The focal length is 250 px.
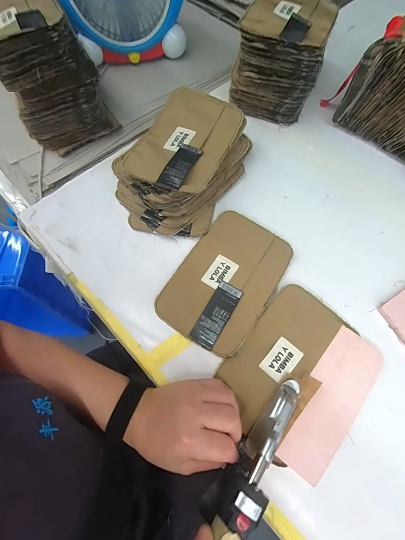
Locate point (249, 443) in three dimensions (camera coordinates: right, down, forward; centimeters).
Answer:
(5.3, 19.5, 28.6)

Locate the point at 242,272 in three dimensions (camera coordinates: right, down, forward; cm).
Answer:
(5.7, 0.4, 36.3)

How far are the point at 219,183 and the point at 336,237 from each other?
206 mm

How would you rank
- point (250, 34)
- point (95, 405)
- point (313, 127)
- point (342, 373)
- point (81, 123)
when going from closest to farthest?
point (95, 405)
point (342, 373)
point (250, 34)
point (81, 123)
point (313, 127)

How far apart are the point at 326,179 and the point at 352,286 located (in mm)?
197

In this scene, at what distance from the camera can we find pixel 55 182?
1.445 feet

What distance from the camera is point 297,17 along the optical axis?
1.316ft

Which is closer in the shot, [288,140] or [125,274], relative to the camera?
[125,274]

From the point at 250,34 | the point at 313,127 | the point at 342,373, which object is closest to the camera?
the point at 342,373

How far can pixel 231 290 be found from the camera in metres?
0.354

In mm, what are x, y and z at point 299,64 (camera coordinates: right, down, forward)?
(146, -309, 383)

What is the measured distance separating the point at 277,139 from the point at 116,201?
304mm

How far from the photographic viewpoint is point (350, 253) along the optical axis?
1.286 feet

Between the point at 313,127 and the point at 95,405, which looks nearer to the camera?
the point at 95,405

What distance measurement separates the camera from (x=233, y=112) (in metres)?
0.410

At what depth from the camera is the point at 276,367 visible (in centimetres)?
31.6

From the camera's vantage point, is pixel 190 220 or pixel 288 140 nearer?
pixel 190 220

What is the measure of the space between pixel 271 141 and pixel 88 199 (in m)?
0.332

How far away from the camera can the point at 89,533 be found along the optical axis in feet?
0.626

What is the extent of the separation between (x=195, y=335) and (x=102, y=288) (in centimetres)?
15.2

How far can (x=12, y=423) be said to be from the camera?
0.663 feet

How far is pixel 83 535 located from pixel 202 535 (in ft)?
0.332

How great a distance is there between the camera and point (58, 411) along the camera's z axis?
0.239m
